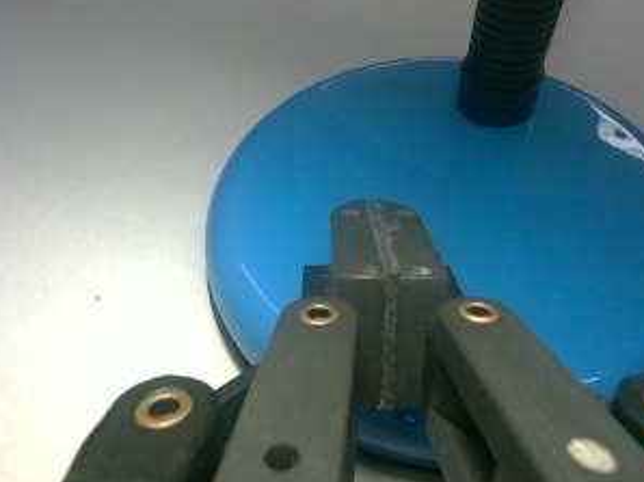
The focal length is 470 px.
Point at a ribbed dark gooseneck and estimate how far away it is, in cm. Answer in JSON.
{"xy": [517, 14], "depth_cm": 12.0}
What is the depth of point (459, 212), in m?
0.124
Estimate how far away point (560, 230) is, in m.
0.120
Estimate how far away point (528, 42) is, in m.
0.125
